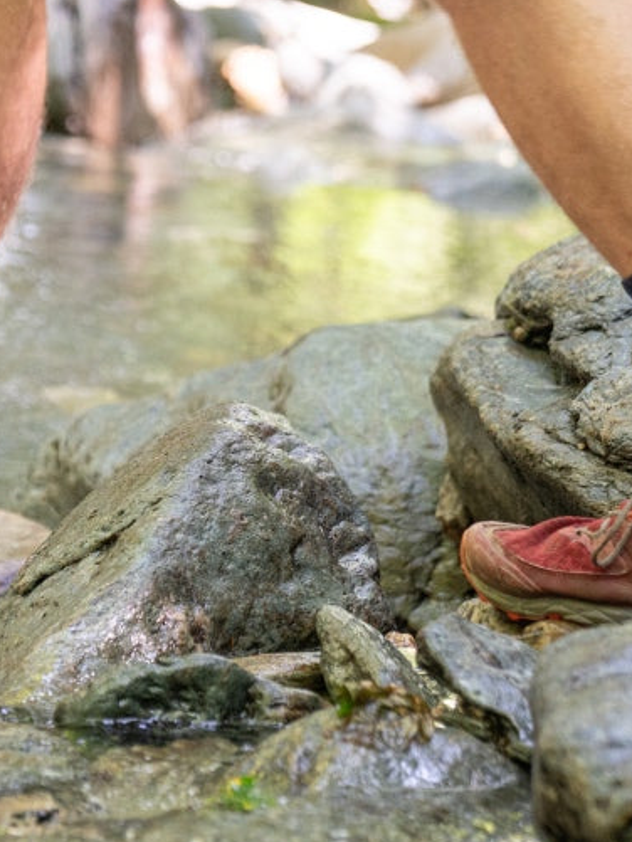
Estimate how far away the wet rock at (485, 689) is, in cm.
200.4
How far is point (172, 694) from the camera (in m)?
2.064
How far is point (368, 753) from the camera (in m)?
1.840
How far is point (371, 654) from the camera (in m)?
2.031
